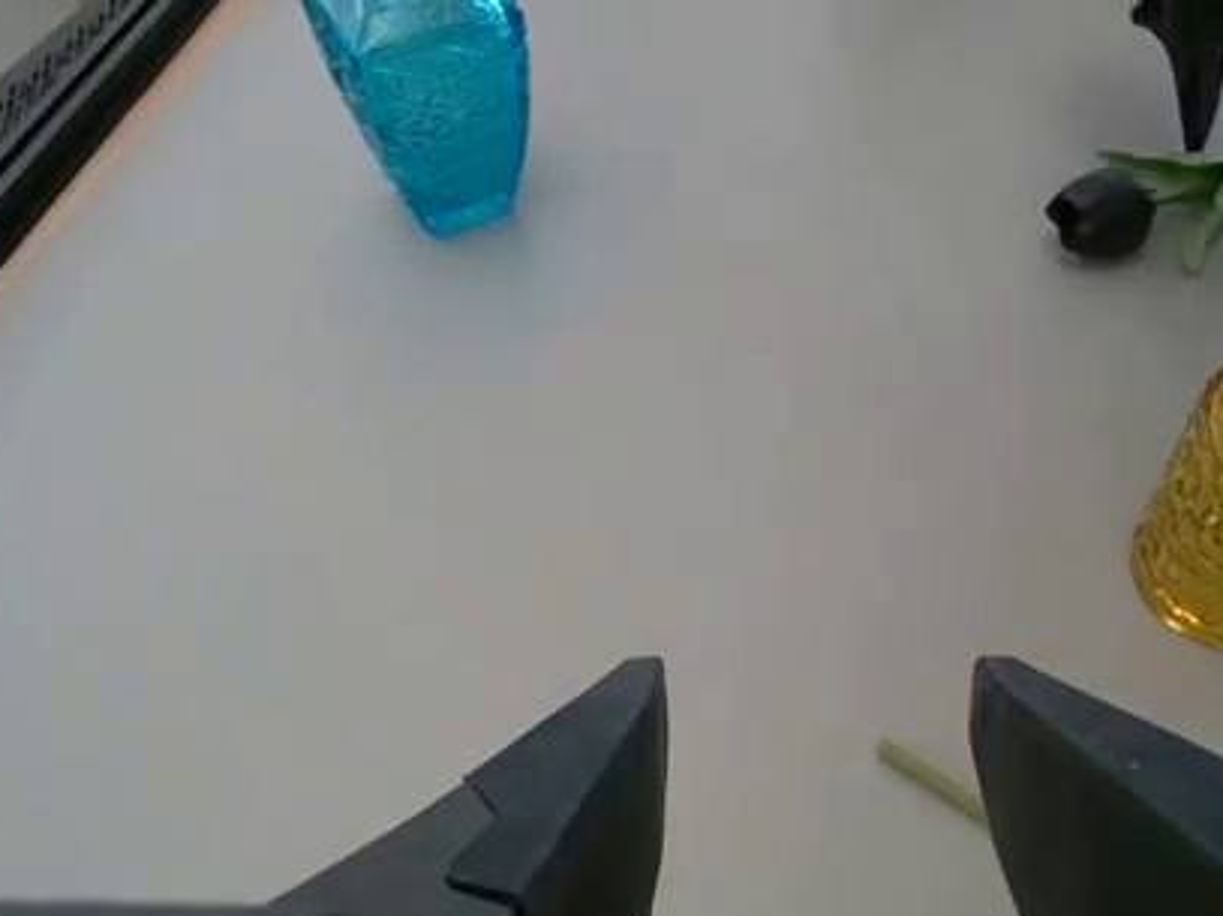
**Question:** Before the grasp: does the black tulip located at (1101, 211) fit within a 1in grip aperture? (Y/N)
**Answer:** N

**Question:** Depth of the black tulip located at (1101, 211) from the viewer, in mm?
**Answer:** It's about 418mm away.

